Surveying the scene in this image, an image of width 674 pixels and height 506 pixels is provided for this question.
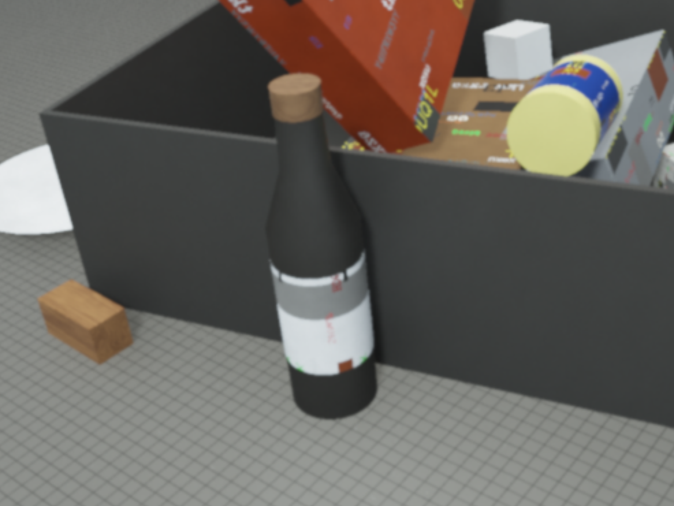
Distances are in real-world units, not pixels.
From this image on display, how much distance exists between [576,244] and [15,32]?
3.553 ft

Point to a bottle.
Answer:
(317, 261)

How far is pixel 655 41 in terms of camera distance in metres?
0.818

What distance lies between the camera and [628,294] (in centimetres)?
57.9

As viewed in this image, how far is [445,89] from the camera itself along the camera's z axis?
72.1 cm

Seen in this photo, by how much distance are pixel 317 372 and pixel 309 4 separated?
237 mm

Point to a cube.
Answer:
(518, 51)

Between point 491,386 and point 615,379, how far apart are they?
0.088 meters

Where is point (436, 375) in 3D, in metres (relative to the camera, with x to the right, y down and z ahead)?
(0.070, 0.086, 0.683)

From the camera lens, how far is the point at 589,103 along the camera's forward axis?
63.6cm

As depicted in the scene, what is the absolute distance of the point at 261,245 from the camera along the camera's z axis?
2.261 ft

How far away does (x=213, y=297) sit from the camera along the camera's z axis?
2.429ft

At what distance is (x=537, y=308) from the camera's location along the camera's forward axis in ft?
2.013

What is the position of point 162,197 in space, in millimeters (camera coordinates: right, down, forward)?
(-127, -40, 707)

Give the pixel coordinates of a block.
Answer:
[85,322]

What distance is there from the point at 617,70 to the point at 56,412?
1.700ft

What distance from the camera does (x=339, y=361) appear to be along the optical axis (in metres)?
0.631
